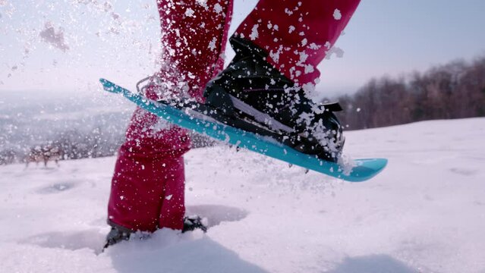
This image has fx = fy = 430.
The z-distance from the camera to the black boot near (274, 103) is 80.1 centimeters.
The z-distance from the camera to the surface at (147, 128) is 91.6 centimeters.
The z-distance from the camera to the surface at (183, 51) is 91.1 centimeters.
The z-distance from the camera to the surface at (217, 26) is 89.7 centimeters.
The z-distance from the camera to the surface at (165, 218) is 97.8 centimeters.
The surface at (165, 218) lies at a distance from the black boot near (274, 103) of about 38.1 centimeters.
